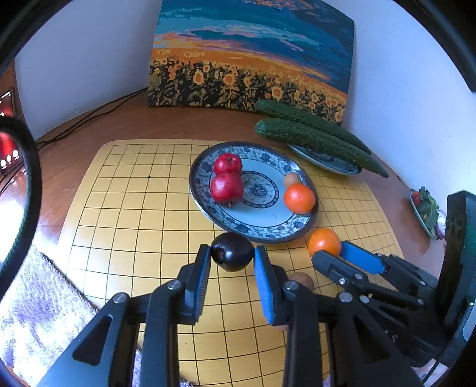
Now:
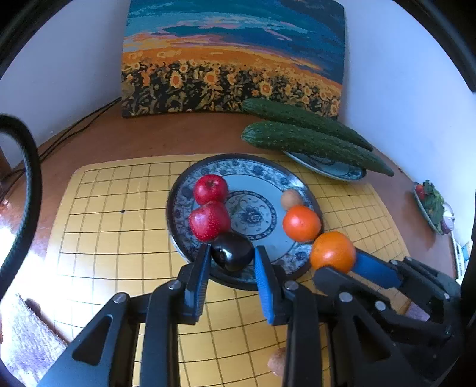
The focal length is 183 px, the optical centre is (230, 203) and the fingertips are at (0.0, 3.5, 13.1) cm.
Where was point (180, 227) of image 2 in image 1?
[200, 191]
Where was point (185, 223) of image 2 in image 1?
[203, 189]
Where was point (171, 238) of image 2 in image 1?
[192, 198]
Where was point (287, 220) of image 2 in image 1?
[287, 193]
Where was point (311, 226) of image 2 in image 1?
[307, 199]
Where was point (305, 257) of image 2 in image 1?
[302, 225]
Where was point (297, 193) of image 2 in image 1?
[298, 176]
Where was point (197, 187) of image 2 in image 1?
[217, 161]
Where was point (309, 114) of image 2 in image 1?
[314, 117]
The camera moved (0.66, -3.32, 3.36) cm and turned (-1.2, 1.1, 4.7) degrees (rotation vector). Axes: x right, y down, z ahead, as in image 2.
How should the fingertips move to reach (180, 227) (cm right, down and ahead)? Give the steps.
Match in image 1: (200, 191)
Lens distortion: small
With the camera's turn undone = (200, 191) rotated by (1.2, -1.1, -4.7) degrees = (195, 190)
Disparity in y = 190 - 227 = -37 px
Pixels from centre = 190 - 203 = -13 px
Depth = (focal length × move down - pixels from centre × move ahead) / disparity = (183 × (-3.32) - (-13) × 3.36) / (-37) = (-607.56 - (-43.68)) / (-37) = -563.88 / (-37) = 15.2 cm
Right of the camera ≈ -4.3 cm
Down from the camera ≈ 2.1 cm
From the fingertips = (right, down, depth) - fingertips = (-4.3, 2.1, 15.2) - (0.0, 3.5, 13.1) = (-4.3, -1.4, 2.1) cm
Between the fingers? no
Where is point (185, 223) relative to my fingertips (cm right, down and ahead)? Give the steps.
Match in image 1: (203, 189)
Lens distortion: small
With the camera's turn undone = (203, 189) rotated by (1.2, -1.1, -4.7) degrees = (198, 188)
Disparity in y = 188 - 223 = -35 px
Pixels from centre = 188 - 203 = -15 px
Depth = (focal length × move down - pixels from centre × move ahead) / disparity = (183 × (-3.32) - (-15) × 3.36) / (-35) = (-607.56 - (-50.4)) / (-35) = -557.16 / (-35) = 15.9 cm
Right of the camera ≈ -4.1 cm
Down from the camera ≈ 1.8 cm
From the fingertips = (right, down, depth) - fingertips = (-4.1, 1.8, 15.9) - (0.0, 3.5, 13.1) = (-4.1, -1.7, 2.8) cm
Between the fingers? no
